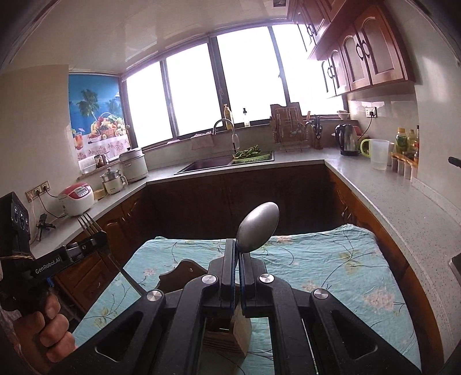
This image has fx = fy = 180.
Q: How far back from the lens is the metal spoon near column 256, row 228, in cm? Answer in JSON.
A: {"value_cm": 9.9}
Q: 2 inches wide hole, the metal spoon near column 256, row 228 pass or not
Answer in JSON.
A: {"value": true}
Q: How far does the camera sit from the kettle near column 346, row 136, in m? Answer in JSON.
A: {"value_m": 0.970}
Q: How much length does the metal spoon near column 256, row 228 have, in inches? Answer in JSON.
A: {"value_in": 1.4}
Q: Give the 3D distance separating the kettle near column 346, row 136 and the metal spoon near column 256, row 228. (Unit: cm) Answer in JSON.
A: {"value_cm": 122.7}
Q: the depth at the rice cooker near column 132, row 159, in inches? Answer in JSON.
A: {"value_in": 53.6}
